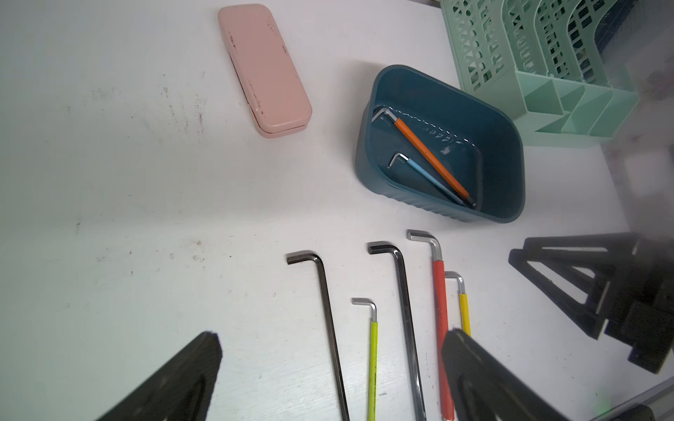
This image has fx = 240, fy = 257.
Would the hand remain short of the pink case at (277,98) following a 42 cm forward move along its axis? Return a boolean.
False

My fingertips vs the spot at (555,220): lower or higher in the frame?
Lower

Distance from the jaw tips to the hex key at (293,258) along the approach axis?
16.1 cm

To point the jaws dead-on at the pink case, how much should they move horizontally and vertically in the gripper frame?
Left: 6.8 cm / up: 6.9 cm

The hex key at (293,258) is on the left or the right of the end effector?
Left

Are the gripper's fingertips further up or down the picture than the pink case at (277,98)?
Down

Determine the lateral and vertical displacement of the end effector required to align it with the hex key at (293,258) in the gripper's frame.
Left: 4.6 cm / down: 8.7 cm

